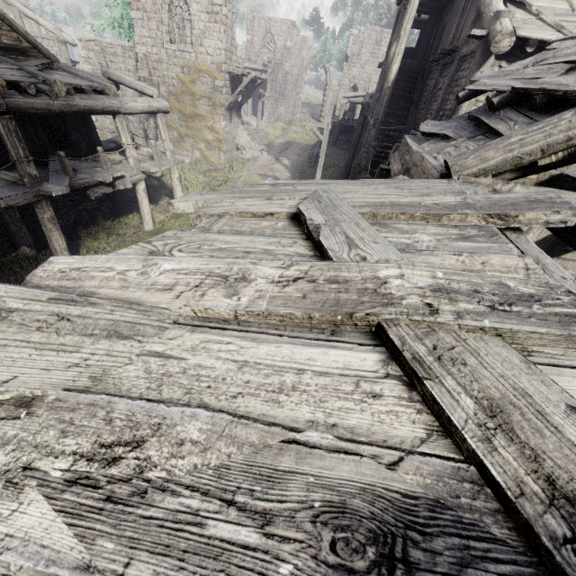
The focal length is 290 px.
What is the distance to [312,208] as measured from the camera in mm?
2576

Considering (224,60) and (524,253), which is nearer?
(524,253)

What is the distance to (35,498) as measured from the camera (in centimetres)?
89

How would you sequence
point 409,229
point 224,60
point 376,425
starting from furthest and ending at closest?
1. point 224,60
2. point 409,229
3. point 376,425

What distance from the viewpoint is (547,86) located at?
14.1 ft

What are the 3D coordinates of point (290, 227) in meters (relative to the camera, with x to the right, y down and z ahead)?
(0.02, -0.54, 2.56)

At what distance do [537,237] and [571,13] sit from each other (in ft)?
23.1

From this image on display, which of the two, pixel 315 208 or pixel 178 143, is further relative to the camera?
pixel 178 143

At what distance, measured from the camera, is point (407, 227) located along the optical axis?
2.42 metres

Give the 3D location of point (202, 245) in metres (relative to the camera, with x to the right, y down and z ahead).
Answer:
(-0.64, -0.32, 2.18)

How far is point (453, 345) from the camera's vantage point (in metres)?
1.21

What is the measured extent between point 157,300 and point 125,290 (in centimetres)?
27

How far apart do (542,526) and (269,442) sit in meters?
0.75

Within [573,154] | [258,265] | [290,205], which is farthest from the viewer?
[573,154]

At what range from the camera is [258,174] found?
21.9 m

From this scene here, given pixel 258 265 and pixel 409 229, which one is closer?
pixel 258 265

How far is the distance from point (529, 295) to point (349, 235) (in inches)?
42.8

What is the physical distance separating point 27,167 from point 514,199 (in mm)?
11078

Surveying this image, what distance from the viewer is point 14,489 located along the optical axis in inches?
35.8

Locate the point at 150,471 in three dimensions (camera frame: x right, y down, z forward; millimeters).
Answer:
(-441, 588, 925)

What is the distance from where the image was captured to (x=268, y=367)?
1.25 m

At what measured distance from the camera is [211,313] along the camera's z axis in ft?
5.02

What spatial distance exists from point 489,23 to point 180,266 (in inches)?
489
